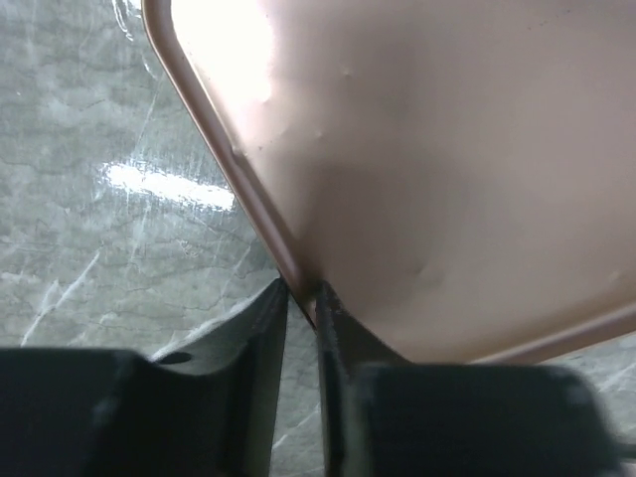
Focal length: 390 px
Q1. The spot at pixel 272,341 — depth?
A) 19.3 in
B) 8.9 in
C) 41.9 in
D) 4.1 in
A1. D

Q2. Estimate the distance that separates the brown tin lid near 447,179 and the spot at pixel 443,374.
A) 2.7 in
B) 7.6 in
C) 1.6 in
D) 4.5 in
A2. D

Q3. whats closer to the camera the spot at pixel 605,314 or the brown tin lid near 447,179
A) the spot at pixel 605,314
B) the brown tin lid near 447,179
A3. B

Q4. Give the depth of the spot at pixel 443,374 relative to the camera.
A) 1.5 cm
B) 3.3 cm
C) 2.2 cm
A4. B

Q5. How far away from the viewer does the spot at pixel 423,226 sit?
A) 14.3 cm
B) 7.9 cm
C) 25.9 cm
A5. A

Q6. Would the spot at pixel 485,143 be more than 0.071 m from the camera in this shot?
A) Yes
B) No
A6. A

